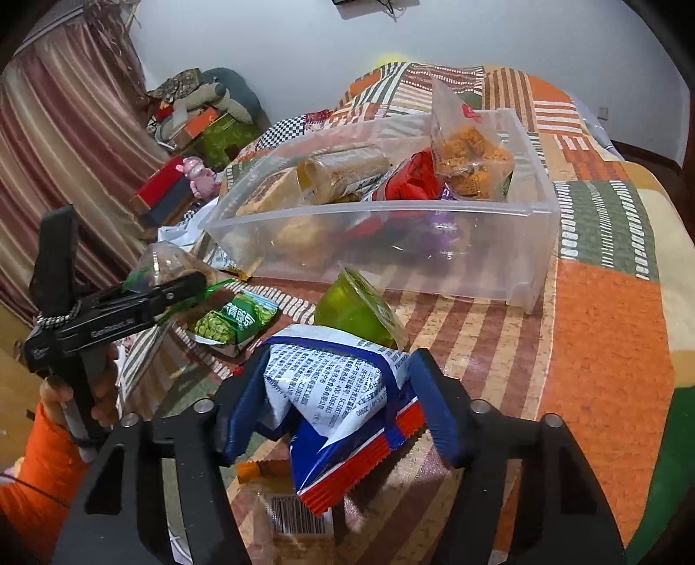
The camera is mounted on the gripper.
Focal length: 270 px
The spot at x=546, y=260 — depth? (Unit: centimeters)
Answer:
The spot at x=546, y=260 sits about 10.2 cm away.
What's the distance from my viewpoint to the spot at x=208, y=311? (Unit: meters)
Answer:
It's roughly 0.209 m from the lens.
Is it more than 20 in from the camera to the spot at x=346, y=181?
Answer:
No
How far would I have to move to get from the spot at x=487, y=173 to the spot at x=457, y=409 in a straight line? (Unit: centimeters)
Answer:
14.0 cm or so.
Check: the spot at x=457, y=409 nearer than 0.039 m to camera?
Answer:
No
